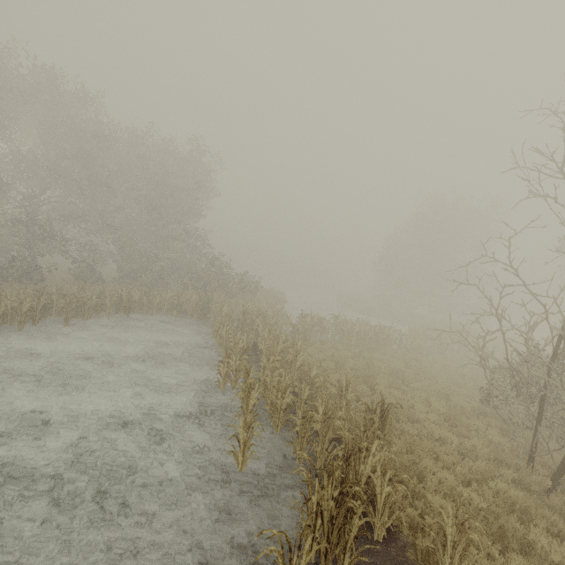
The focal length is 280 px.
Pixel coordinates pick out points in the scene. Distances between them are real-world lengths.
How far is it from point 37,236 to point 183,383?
63.4ft

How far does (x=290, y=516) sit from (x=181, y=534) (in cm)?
203

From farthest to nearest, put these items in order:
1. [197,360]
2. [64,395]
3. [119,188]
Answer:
[119,188]
[197,360]
[64,395]

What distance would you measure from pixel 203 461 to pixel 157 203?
23729 mm

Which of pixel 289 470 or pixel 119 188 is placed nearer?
pixel 289 470

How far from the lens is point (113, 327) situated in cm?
1538

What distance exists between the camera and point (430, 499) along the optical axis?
582 cm

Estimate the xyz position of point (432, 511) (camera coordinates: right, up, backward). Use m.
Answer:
(3.25, -4.98, -6.14)

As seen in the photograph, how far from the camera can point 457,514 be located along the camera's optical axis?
466 centimetres

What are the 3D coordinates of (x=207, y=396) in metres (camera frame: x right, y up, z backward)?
(-2.60, -3.93, -9.72)

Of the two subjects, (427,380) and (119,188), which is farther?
(119,188)

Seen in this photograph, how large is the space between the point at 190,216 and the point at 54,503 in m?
26.9

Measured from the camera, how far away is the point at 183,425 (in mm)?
7980

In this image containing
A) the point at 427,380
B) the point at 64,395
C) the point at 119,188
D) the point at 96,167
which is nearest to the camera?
the point at 64,395

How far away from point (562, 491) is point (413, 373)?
7588mm

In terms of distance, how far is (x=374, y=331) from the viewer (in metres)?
19.1

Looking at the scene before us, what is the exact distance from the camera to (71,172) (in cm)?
2253

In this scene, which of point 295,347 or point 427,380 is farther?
point 427,380

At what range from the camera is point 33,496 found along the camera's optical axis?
5211 millimetres

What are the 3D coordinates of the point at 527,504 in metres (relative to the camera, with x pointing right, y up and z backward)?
(5.29, -4.80, -6.11)

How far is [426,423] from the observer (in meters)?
8.95
